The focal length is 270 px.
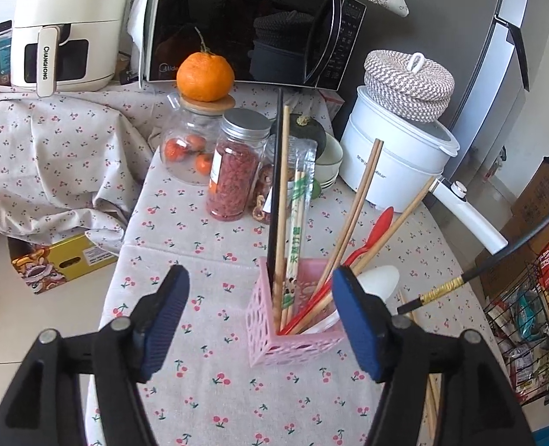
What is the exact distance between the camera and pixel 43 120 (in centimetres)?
29.7

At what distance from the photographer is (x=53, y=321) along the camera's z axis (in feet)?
1.379

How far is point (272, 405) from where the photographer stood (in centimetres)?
21.9

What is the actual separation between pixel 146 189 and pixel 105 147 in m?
0.146

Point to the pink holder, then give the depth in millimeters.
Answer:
(293,338), 179 millimeters

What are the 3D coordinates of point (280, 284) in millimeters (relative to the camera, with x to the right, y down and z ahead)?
(6, 52, 221)

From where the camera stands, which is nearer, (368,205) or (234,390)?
(234,390)

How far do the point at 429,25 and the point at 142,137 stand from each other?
748 mm

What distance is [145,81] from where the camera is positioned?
396mm

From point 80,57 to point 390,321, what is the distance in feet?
1.733

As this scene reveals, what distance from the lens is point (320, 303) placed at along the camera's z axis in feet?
0.729

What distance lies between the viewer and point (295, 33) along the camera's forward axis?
0.430m

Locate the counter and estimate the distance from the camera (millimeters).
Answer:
(228, 399), 214 millimeters

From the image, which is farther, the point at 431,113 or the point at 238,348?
the point at 431,113

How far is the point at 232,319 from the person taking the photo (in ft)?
0.907

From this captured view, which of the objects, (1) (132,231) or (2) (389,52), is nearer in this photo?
(1) (132,231)

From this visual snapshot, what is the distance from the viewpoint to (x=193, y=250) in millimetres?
320

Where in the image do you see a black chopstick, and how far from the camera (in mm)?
[276, 178], 198 mm

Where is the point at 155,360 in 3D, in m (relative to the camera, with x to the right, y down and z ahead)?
(-0.036, 0.043, 0.068)

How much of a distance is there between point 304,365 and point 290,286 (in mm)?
108
